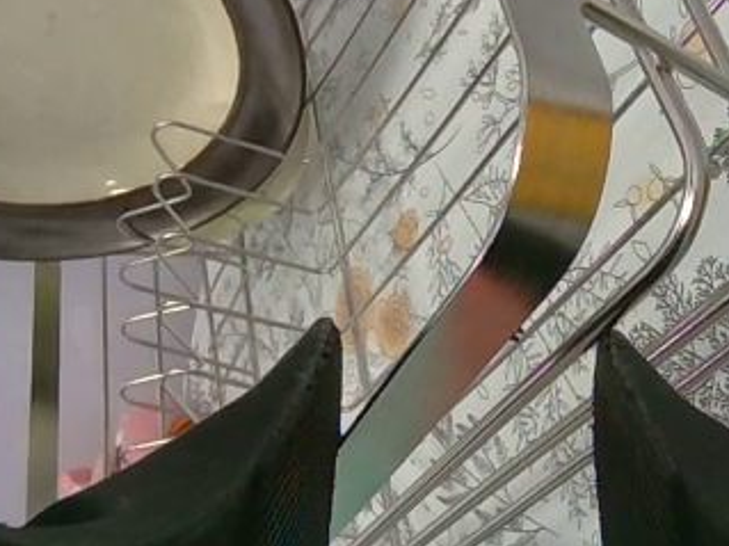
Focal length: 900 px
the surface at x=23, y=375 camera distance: 65 cm
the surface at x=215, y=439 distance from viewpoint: 10 cm
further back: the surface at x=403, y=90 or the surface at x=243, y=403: the surface at x=403, y=90
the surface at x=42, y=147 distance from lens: 41 cm
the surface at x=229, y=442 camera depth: 10 cm
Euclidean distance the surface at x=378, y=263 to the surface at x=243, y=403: 29 cm
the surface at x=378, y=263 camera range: 40 cm
